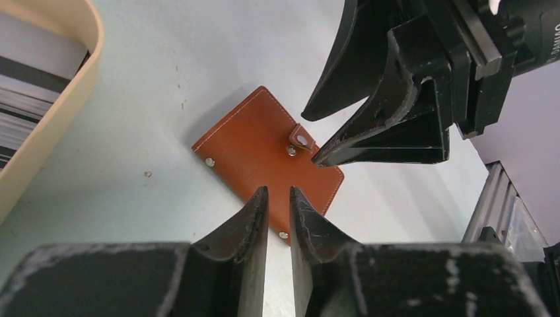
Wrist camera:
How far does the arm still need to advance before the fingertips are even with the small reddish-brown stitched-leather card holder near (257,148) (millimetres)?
about 56 millimetres
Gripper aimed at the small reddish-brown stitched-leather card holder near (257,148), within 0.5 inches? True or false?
false
